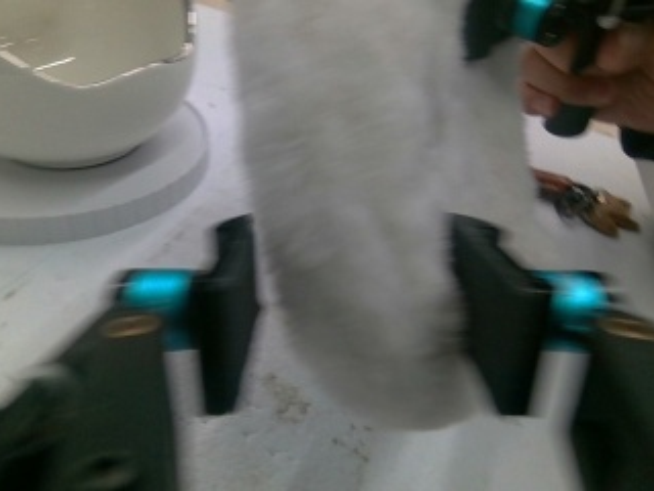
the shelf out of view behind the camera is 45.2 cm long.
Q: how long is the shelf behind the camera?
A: it's 45.2 cm long.
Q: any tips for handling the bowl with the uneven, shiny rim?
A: lift it by its smooth lower sides and keep clear of the rim, in case it's sharp.
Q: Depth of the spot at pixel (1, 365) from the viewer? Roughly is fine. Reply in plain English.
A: From the lens, the spot at pixel (1, 365) is about 15 cm away.
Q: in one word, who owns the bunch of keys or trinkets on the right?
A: unknown
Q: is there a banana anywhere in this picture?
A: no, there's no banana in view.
